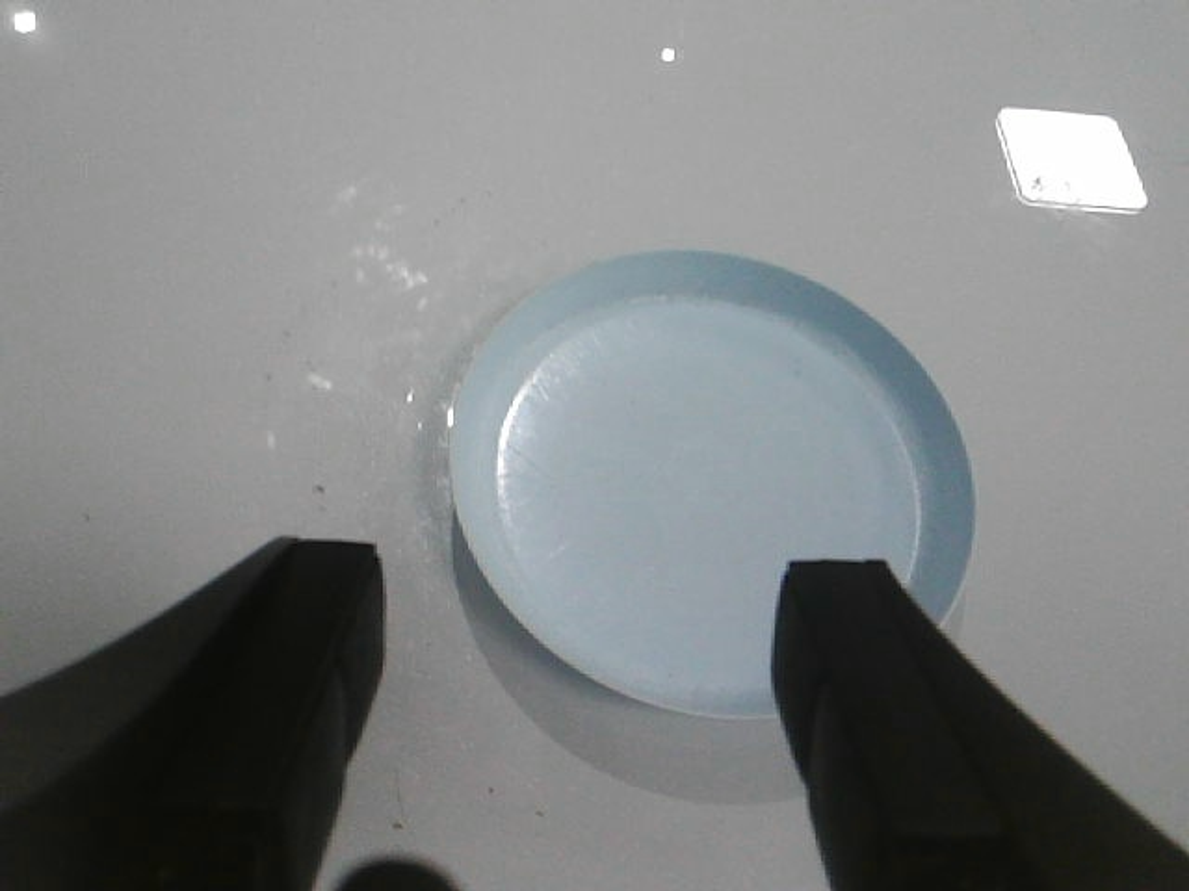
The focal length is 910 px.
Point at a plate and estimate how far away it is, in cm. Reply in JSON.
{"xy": [682, 422], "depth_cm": 34.7}
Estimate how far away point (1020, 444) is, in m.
0.35
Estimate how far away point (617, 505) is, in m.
0.32
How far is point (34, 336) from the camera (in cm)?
34.3
